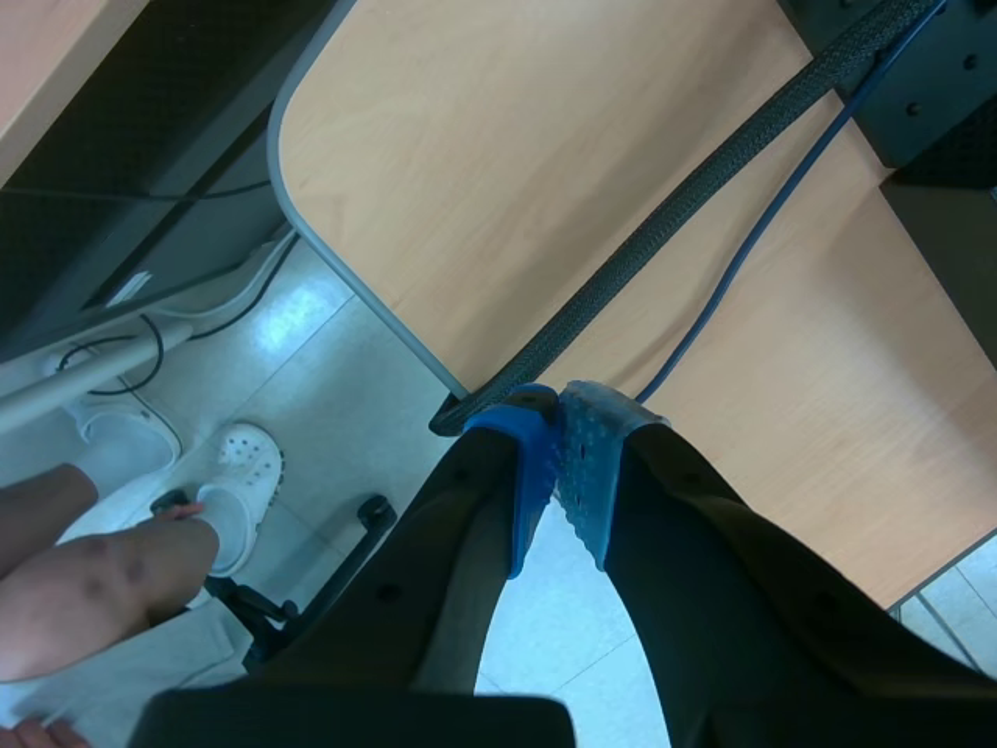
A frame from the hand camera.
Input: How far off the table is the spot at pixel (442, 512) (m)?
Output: 0.248
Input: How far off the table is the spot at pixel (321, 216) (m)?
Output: 0.000
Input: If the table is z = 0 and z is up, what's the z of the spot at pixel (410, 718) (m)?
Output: 0.287
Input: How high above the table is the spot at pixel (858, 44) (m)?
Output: 0.040
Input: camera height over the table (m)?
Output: 0.321
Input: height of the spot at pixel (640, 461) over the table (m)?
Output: 0.232
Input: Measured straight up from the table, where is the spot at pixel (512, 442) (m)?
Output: 0.227
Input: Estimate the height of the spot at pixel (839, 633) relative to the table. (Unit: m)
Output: 0.270
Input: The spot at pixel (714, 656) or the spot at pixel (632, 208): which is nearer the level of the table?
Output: spot at pixel (632, 208)
